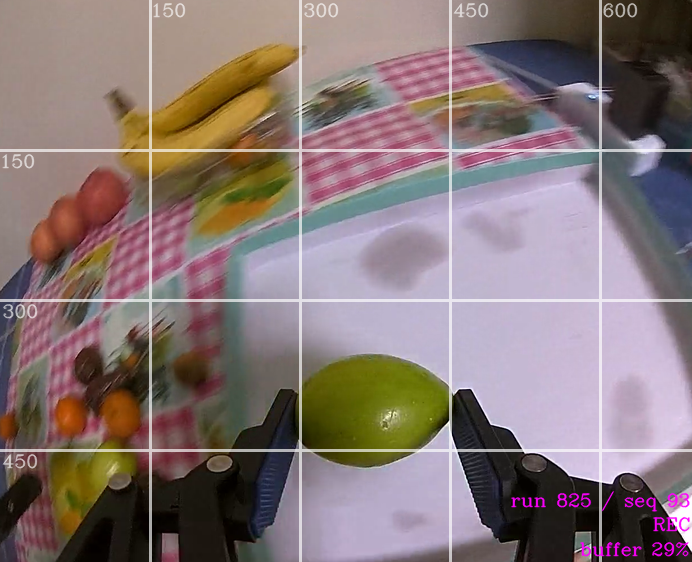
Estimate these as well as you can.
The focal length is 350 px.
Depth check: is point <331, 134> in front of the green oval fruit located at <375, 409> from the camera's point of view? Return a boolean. false
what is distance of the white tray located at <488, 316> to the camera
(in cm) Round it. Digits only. 19
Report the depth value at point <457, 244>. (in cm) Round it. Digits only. 22
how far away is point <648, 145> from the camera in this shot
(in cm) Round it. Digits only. 20
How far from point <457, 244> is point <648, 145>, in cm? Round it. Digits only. 22
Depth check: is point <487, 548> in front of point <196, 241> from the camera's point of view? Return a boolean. true
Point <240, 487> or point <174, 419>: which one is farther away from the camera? point <174, 419>
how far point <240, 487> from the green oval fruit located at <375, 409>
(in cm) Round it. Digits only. 4
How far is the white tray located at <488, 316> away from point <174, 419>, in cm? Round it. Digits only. 23
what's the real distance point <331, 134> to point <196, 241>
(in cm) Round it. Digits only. 17
